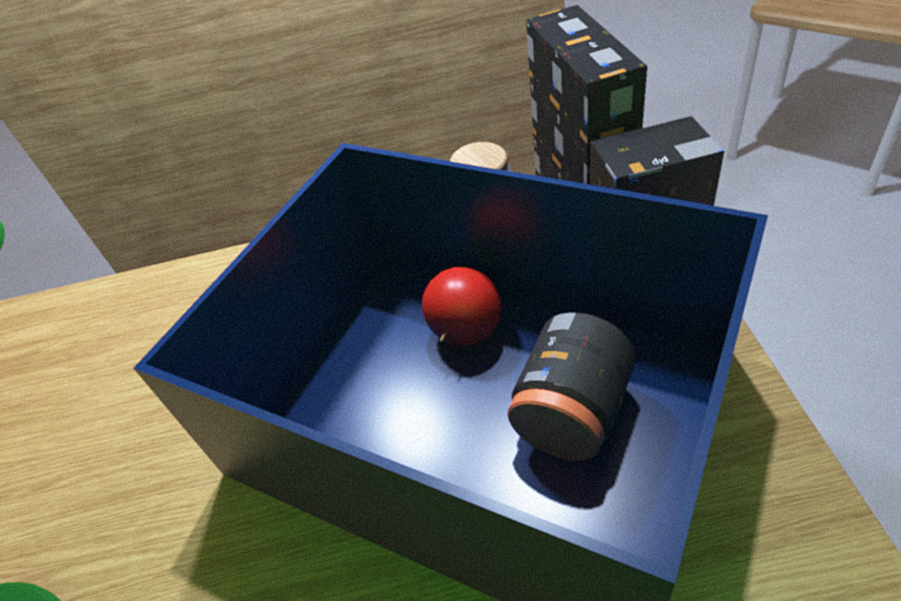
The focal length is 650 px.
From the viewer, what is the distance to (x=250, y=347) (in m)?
0.596

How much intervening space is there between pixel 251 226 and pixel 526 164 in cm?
53.8

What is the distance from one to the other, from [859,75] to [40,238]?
2.856m

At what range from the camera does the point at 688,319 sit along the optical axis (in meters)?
0.611

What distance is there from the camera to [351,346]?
69.4 centimetres

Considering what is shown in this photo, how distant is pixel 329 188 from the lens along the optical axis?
647 mm

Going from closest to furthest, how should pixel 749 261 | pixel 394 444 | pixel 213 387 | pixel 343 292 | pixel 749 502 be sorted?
1. pixel 749 261
2. pixel 749 502
3. pixel 213 387
4. pixel 394 444
5. pixel 343 292

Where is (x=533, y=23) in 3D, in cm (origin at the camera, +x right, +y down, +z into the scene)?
(8.7, -28.9, 67.8)

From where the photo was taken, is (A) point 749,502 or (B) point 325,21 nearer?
(A) point 749,502

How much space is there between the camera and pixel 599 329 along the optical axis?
55.2cm

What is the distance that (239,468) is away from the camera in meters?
0.566

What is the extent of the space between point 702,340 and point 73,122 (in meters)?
0.988

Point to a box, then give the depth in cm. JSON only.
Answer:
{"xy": [579, 90], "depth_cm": 60.9}

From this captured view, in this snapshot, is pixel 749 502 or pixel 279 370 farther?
pixel 279 370

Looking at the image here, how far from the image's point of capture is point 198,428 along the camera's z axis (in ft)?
1.746

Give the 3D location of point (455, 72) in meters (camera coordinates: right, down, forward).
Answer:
(0.009, -0.381, 1.085)

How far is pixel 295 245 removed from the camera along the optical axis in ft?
2.031

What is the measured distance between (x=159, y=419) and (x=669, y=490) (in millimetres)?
502
